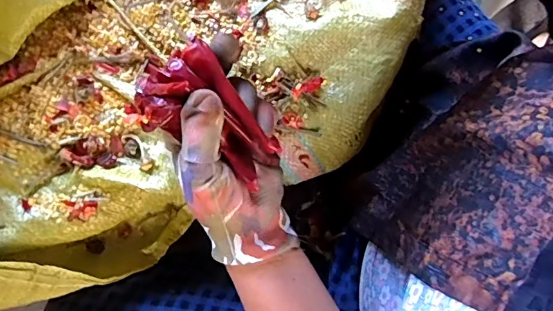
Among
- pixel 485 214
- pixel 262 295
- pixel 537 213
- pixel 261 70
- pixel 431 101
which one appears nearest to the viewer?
pixel 537 213

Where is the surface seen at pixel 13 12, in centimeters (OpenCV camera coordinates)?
(-20.9, -11.4, 35.6)

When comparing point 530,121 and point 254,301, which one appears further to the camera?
point 254,301

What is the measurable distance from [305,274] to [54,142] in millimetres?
225

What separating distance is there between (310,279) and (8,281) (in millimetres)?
238

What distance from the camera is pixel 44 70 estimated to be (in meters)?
0.367

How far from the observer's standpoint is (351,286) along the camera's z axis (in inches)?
15.68

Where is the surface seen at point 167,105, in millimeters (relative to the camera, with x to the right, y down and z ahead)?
(-65, -30, 265)

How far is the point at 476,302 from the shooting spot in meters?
0.255

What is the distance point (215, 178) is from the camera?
0.893ft

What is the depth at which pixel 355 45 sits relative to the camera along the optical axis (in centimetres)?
38.1

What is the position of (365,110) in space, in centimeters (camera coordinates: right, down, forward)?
(7.7, -3.8, 38.5)

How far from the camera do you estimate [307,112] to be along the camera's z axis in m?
0.375

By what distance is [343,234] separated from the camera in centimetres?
41.6

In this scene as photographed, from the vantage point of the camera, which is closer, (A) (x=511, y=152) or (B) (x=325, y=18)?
(A) (x=511, y=152)

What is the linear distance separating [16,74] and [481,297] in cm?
37.7

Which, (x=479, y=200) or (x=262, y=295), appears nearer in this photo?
(x=479, y=200)

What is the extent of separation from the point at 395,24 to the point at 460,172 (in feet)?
0.479

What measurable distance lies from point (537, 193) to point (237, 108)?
17.7 cm

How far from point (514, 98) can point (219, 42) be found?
19.9 centimetres

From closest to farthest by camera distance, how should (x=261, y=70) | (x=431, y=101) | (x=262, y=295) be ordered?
(x=262, y=295)
(x=261, y=70)
(x=431, y=101)

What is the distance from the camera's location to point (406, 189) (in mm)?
365

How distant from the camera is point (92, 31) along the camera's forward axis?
0.376 metres
